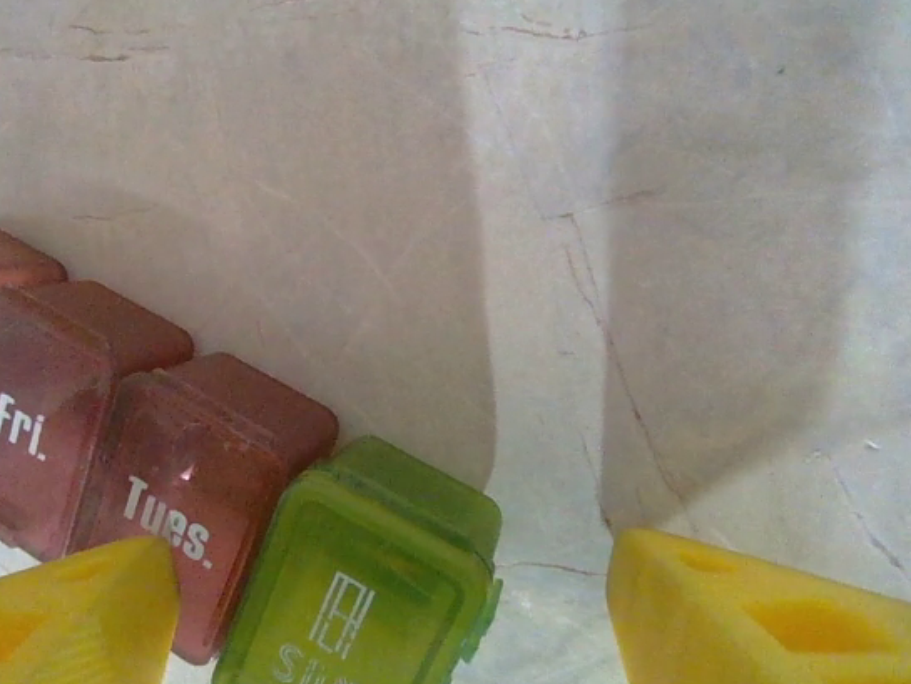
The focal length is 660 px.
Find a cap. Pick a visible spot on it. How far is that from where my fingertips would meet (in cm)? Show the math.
Where the fingertips would meet: pixel (388, 567), depth ≈ 9.3 cm
Cap: pixel (373, 589), depth ≈ 8.0 cm
Forward = object depth - fingertip depth = 8.0 - 9.3 = -1.3 cm
Right of the fingertips ≈ -0.2 cm
Down from the fingertips ≈ -0.2 cm
Distance = √(forward² + right² + down²) = √((-1.3)² + (-0.2)² + (-0.2)²) = 1.3 cm
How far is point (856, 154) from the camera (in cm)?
7.8
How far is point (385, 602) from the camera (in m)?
0.080
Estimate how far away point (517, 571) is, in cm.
10.1
